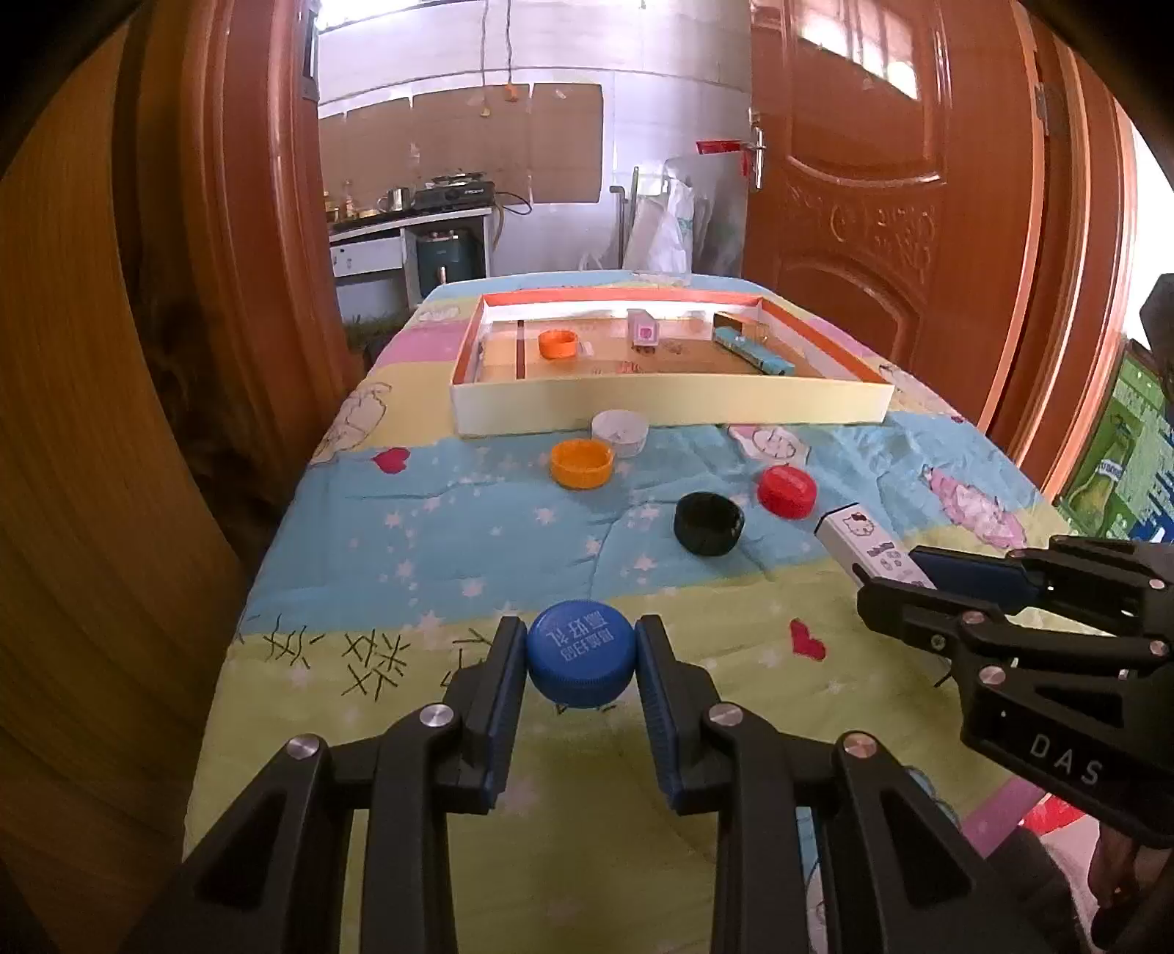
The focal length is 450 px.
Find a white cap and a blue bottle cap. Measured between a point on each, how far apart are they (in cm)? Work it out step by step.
White cap: pixel (619, 432), depth ≈ 23.6 cm
Blue bottle cap: pixel (581, 652), depth ≈ 11.1 cm
Offset across the image ≈ 8.0 cm
Depth offset = 23.6 - 11.1 = 12.5 cm
Straight-line distance = √(offset across the image² + depth offset²) = √(8.0² + 12.5²) = 14.8 cm
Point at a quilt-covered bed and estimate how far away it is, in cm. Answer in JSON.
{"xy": [441, 528], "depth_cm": 19.0}
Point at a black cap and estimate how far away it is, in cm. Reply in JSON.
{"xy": [709, 522], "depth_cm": 18.9}
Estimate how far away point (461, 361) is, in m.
0.268
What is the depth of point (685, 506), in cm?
19.0
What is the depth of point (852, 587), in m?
0.165
